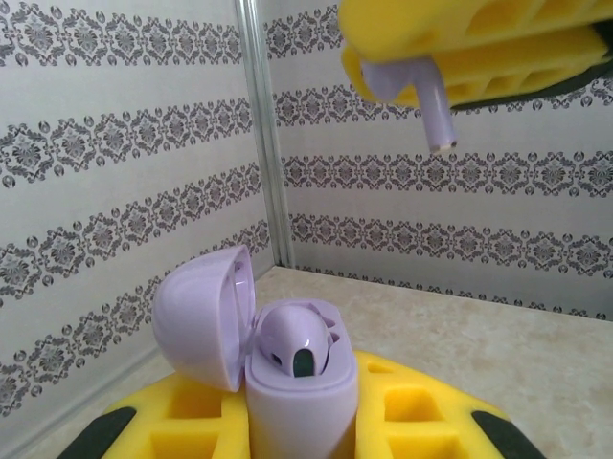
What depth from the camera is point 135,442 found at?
0.054 metres

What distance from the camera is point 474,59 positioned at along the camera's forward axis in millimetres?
92

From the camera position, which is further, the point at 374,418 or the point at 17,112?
the point at 17,112

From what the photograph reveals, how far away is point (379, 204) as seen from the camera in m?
0.756

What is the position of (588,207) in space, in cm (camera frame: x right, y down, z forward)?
(44.2, -3.9, 57.0)

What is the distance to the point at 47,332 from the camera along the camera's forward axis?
496 mm

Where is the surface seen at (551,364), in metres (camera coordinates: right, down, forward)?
(0.326, 0.172, 0.484)

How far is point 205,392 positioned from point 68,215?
0.534 m

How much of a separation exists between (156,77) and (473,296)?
2.250ft

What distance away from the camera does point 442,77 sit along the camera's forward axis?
0.086 m

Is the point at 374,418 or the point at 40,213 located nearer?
the point at 374,418

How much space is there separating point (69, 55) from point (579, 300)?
0.857 meters

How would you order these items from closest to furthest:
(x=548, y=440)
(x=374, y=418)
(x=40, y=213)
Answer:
(x=374, y=418) < (x=548, y=440) < (x=40, y=213)

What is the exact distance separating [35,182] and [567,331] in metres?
0.754

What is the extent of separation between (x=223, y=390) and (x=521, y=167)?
0.665 metres

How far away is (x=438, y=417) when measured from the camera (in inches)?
2.47

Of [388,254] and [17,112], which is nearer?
[17,112]

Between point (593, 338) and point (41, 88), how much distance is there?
80.6cm

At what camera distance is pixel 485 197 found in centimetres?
64.6

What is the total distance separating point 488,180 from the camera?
634mm

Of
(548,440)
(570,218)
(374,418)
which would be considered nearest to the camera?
(374,418)

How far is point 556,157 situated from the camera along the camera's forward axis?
569 millimetres

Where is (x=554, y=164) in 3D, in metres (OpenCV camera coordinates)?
(0.392, -0.105, 0.575)
